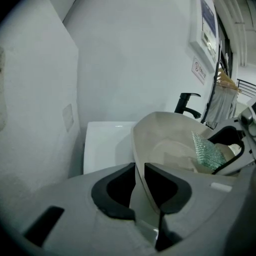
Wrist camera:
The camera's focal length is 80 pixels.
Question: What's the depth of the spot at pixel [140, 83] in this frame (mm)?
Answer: Around 265 millimetres.

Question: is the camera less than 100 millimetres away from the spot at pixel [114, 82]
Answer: No

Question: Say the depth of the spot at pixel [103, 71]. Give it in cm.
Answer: 20.9 centimetres, roughly.

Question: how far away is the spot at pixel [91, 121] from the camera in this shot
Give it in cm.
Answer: 27.6 centimetres or so.

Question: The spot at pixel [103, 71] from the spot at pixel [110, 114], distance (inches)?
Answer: Roughly 6.0 inches in a straight line.

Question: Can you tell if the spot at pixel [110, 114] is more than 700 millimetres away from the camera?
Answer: No

